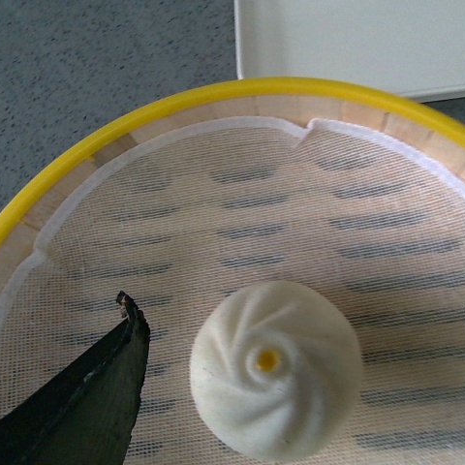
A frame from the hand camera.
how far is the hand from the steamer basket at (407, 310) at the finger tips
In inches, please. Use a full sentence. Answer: The Euclidean distance from the gripper fingertips to the steamer basket is 2.5 inches.
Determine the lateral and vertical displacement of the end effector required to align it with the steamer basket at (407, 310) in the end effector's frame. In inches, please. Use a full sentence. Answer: To center the steamer basket at (407, 310) on the tool axis, the gripper moves 1.7 inches to the right and 1.1 inches down.
